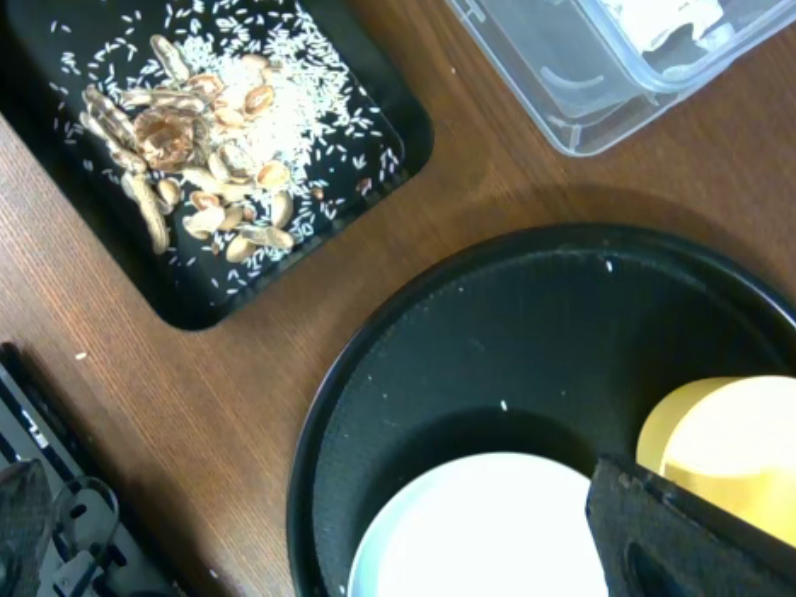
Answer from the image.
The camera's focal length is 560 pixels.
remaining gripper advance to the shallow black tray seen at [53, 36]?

30.3 centimetres.

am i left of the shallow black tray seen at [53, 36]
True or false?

False.

